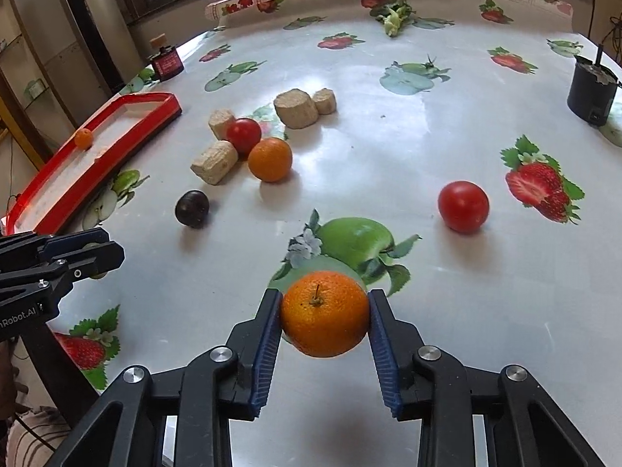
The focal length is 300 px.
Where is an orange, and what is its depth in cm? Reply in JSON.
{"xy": [324, 314], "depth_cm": 10.3}
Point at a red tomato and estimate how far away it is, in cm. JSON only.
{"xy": [464, 207], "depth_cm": 16.2}
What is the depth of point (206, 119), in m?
0.326
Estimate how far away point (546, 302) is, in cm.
13.5
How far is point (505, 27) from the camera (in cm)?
40.9
